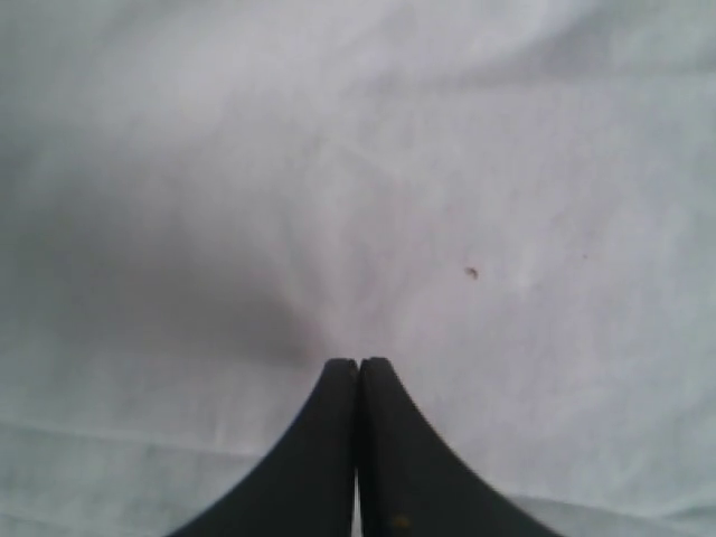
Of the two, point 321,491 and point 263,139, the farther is point 263,139.
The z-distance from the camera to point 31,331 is 17 cm.
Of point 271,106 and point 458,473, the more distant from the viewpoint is point 271,106.
